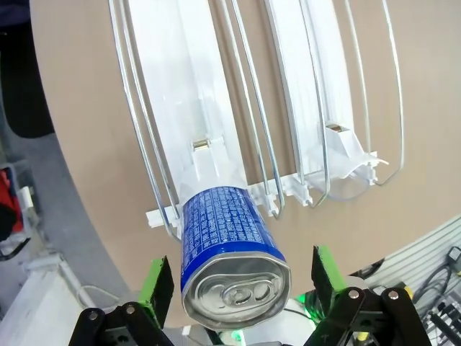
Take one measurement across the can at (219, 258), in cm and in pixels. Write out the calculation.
True span ≈ 4.7 cm
Endpoints: (182, 258), (284, 258)
Span in pixels = 284 − 182 = 102 px
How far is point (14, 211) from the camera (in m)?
0.897
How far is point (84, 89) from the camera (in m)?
0.196
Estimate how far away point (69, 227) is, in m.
1.165
